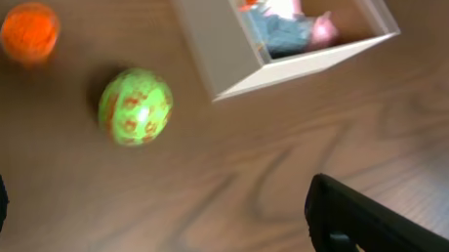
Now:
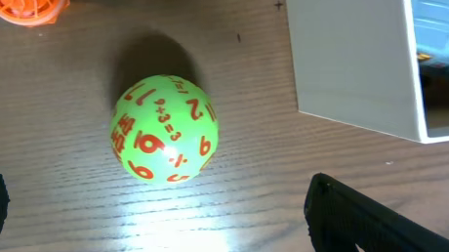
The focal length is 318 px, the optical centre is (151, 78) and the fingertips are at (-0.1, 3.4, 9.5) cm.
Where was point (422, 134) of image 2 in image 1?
[264, 60]
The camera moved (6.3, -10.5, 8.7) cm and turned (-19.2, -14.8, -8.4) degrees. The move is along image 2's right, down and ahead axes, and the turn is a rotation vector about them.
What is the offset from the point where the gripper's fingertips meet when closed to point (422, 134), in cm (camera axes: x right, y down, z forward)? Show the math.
Match in image 1: (264, 60)
Lens distortion: small
With the camera's turn undone = (264, 60) rotated by (19.2, 14.8, 8.4) degrees = (393, -37)
Parallax in y = -37 − 134 = -171 px
Pixels from centre = -37 − 78 = -115 px
Depth = (focal length × move down − pixels from centre × move ahead) ÷ parallax = (318 × (-10.5) − (-115) × 8.7) ÷ (-171) = (-3339 − (-1000.5)) ÷ (-171) = -2338.5 ÷ (-171) = 13.7 cm
Right of the camera = (x − centre x) × depth ÷ focal length = (422 − 151) × 13.7 ÷ 318 = 11.7 cm
Down from the camera = (y − centre y) × depth ÷ focal length = (134 − 78) × 13.7 ÷ 318 = 2.4 cm
Offset = (right, down, depth) − fingertips = (11.7, 2.4, 13.7) − (-0.1, 3.4, 9.5) = (11.8, -1.0, 4.2) cm
Between the fingers? no
